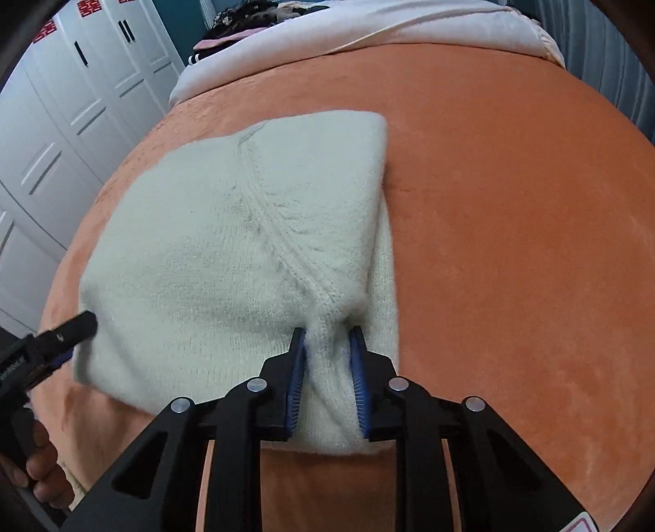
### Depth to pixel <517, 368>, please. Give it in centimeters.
10.6 centimeters

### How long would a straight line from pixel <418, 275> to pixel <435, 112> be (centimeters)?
23.4 centimeters

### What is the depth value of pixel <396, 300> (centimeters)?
13.9 centimeters

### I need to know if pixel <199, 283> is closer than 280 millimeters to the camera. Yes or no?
yes

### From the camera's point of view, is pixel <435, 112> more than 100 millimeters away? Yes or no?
yes

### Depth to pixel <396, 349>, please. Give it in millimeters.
124 millimeters

